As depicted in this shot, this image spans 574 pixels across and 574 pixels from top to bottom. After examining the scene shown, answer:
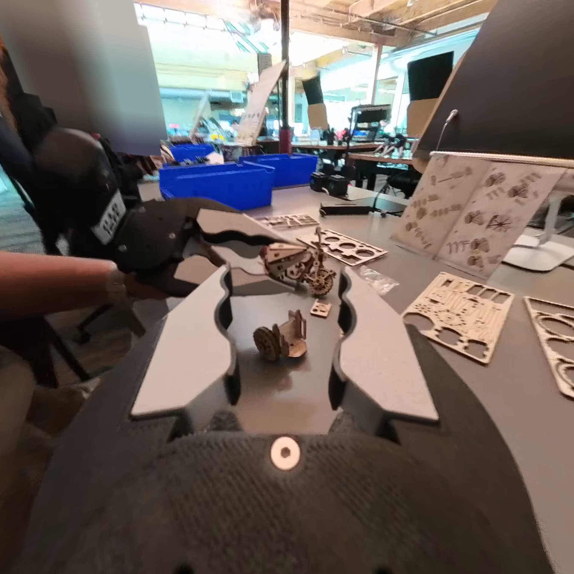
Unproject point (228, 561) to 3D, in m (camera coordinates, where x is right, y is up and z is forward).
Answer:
(-0.009, -0.043, 0.038)

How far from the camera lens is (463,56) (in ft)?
1.444

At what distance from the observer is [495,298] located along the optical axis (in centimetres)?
32.8

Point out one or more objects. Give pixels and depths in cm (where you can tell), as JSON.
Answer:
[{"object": "small wooden wheel sub-assembly", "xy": [279, 338], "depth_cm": 22.9}, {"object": "instruction booklet", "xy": [465, 211], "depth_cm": 39.2}, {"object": "model", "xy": [295, 267]}]

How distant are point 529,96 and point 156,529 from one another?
0.592m

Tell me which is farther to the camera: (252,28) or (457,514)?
(252,28)

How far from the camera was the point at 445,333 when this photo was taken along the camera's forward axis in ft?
0.895

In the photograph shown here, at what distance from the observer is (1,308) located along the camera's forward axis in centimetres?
27.0

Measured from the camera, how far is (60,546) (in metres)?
0.041

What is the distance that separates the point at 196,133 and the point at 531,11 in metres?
2.262

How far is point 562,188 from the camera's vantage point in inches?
12.56

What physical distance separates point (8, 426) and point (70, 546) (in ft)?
0.631

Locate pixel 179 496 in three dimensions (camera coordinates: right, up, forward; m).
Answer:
(-0.020, -0.038, 0.044)

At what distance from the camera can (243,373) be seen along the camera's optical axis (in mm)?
231

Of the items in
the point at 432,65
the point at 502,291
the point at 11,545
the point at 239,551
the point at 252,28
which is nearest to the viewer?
the point at 239,551

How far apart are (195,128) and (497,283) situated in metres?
2.442

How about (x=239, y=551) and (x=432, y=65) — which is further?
(x=432, y=65)

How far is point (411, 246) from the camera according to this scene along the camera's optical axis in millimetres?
446
